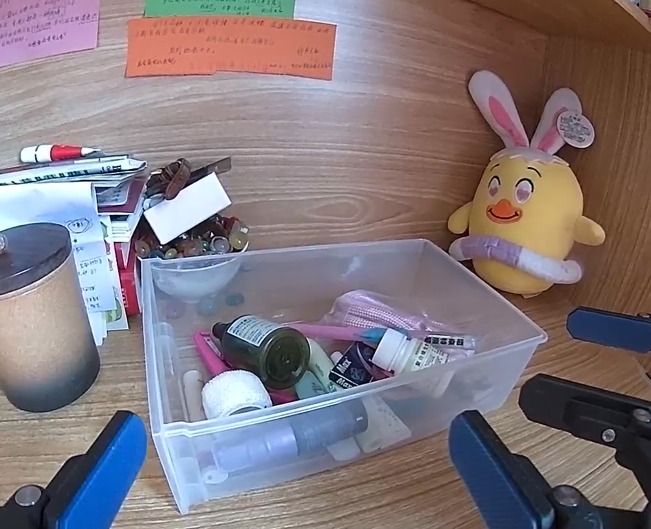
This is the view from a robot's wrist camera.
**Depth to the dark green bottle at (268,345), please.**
The camera is 23.1 cm from the dark green bottle at (268,345).

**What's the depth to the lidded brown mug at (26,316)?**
17.6 cm, roughly.

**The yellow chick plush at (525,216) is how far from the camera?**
About 38.6 cm from the camera.

